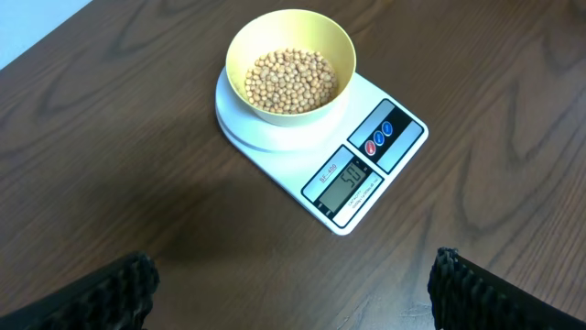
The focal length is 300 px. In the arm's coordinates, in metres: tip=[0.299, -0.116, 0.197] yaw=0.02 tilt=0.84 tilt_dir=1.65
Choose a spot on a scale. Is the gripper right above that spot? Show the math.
Scale: at (334, 159)
Going straight down, the gripper lands at: (307, 280)
Gap right in the picture: about 0.028 m
Gap up in the picture: about 0.113 m
Picture right, in the arm's axes = (cos(yaw), sin(yaw)) = (cos(0.02), sin(0.02)) = (1.000, 0.020)
Picture up, in the arm's axes = (-sin(yaw), cos(yaw)) = (-0.020, 1.000)
Move = gap right * picture right + gap up * picture up = 0.028 * (1.000, 0.020) + 0.113 * (-0.020, 1.000) = (0.026, 0.114) m
Target = tip + move = (0.299, -0.116) + (0.026, 0.114) = (0.325, -0.002) m
Length of the move = sqrt(0.026^2 + 0.114^2) = 0.117 m
Lined up (within 0.02 m)? 0.117 >= 0.02, so no
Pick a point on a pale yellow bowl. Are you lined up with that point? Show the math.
Pale yellow bowl: at (291, 27)
Going straight down, the gripper lands at: (307, 280)
Gap right in the picture: about -0.012 m
Gap up in the picture: about 0.238 m
Picture right, in the arm's axes = (cos(yaw), sin(yaw)) = (cos(0.02), sin(0.02)) = (1.000, 0.020)
Picture up, in the arm's axes = (-sin(yaw), cos(yaw)) = (-0.020, 1.000)
Move = gap right * picture right + gap up * picture up = -0.012 * (1.000, 0.020) + 0.238 * (-0.020, 1.000) = (-0.017, 0.238) m
Target = tip + move = (0.299, -0.116) + (-0.017, 0.238) = (0.282, 0.122) m
Length of the move = sqrt((-0.017)^2 + 0.238^2) = 0.239 m
Lined up (within 0.02 m)? 0.239 >= 0.02, so no
